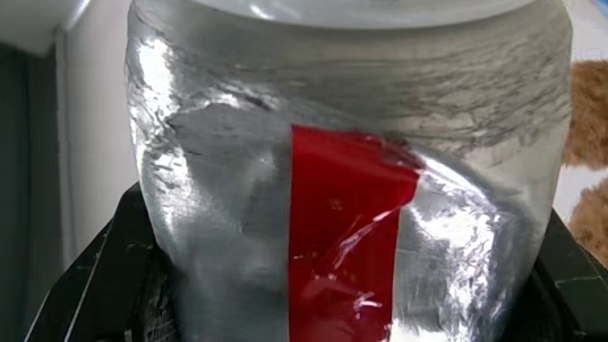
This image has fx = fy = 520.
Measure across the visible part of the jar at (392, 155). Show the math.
Physical span: about 5.0 cm
Endpoints: (135, 149), (559, 160)
Span in pixels = sqrt((559 - 135)^2 + (160 - 149)^2) = 424 px
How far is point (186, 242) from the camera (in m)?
0.062
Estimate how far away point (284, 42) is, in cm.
5.4
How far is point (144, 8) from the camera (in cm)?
6.2
